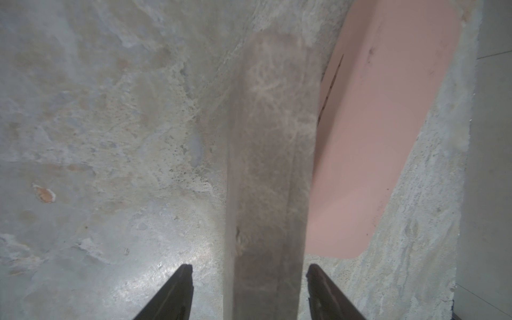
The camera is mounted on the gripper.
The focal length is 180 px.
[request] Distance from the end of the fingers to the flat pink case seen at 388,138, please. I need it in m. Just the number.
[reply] 0.117
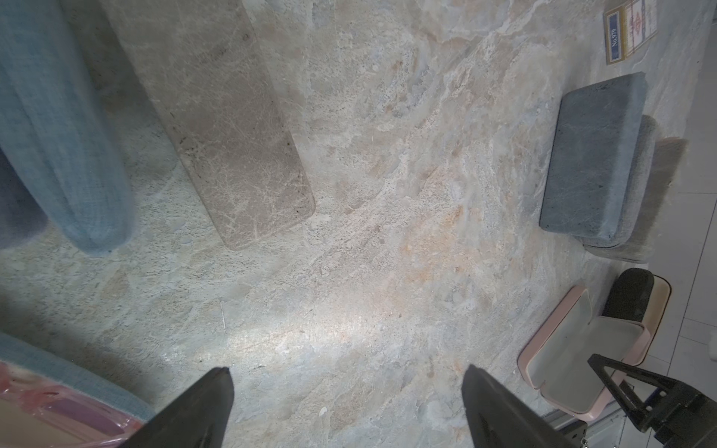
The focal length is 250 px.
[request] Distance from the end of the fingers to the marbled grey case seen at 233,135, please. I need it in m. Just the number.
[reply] 0.136
